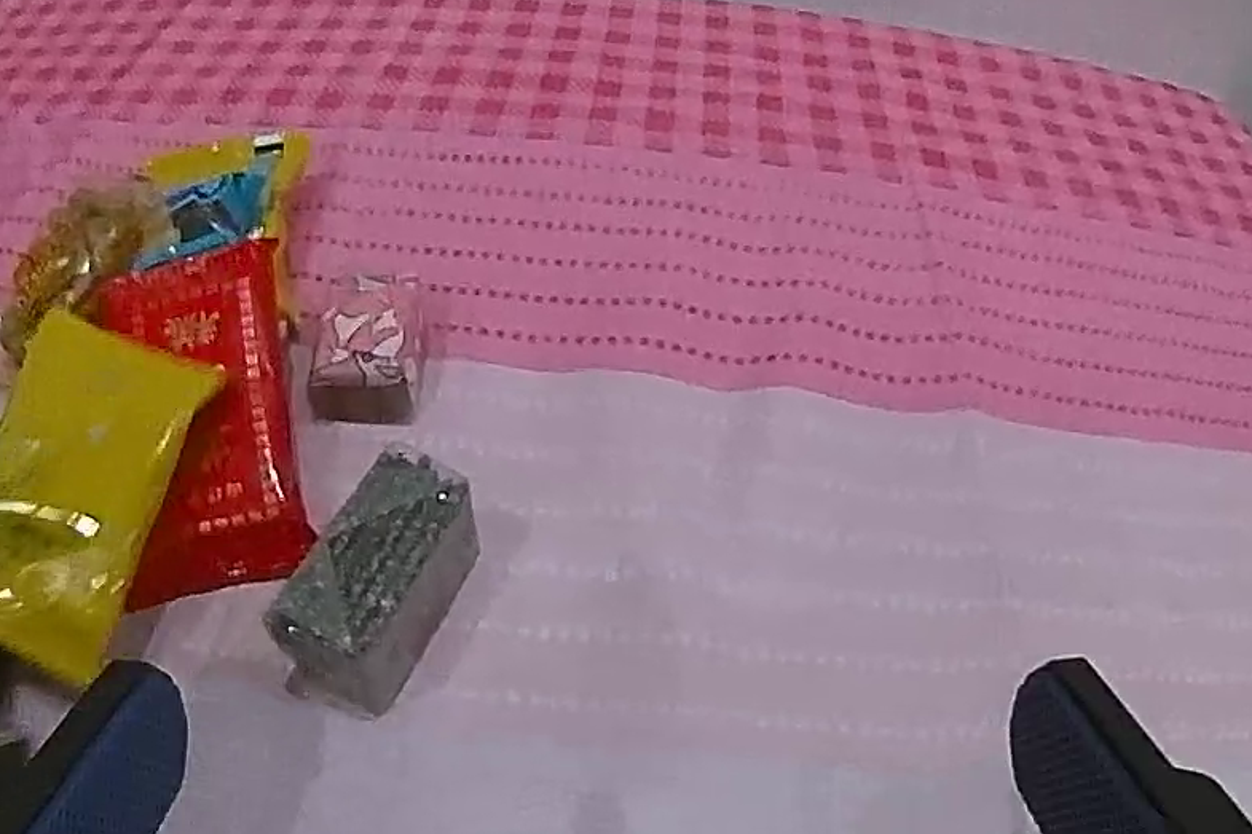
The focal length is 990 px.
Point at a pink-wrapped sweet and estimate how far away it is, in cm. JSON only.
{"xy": [367, 326], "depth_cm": 30.6}
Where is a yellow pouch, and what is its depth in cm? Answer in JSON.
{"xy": [31, 549], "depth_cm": 23.3}
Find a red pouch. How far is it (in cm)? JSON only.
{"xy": [235, 520], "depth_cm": 26.1}
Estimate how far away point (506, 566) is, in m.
0.28
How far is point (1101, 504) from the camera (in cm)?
29.9
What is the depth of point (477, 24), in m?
0.49
